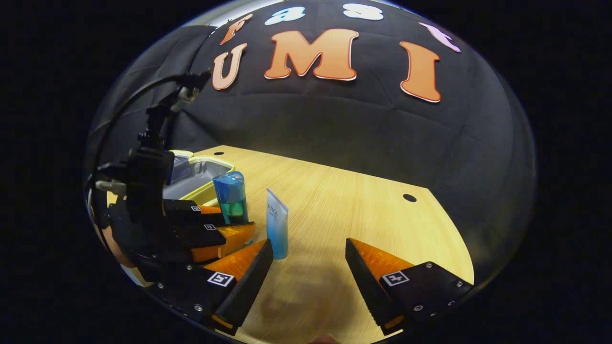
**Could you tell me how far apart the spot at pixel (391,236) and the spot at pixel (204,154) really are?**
832 mm.

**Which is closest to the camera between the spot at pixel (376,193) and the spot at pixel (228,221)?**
The spot at pixel (228,221).

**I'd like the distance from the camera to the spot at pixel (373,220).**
316 mm.

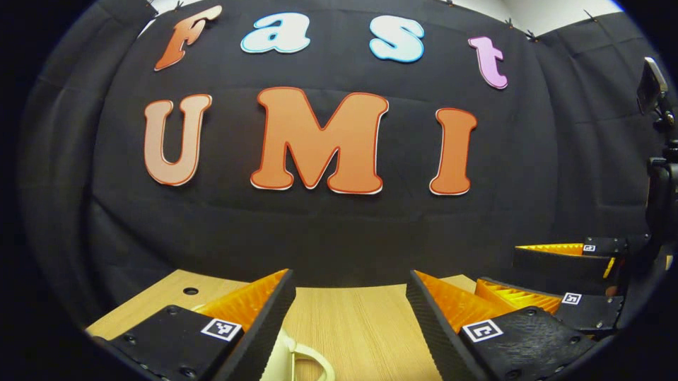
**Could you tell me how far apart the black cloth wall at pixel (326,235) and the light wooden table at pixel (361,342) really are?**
353 mm.

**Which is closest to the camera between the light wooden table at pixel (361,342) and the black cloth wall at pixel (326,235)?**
The light wooden table.

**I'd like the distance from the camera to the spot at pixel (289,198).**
613 mm.

